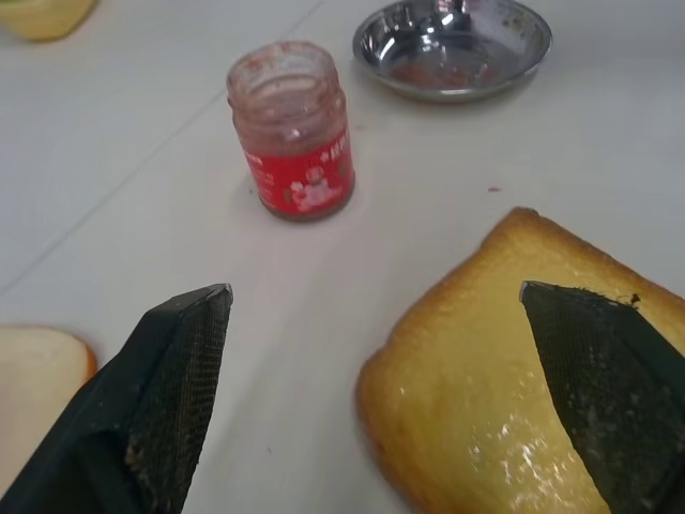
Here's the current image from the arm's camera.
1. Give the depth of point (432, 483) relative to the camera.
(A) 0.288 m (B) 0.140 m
B
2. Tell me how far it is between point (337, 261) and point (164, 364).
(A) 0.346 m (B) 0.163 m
B
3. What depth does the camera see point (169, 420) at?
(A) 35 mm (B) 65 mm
B
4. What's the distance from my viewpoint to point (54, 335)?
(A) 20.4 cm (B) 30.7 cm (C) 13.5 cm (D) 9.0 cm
A
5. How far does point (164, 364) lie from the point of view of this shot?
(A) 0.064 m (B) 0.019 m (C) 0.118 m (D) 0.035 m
A
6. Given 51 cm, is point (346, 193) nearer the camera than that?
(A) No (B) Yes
B
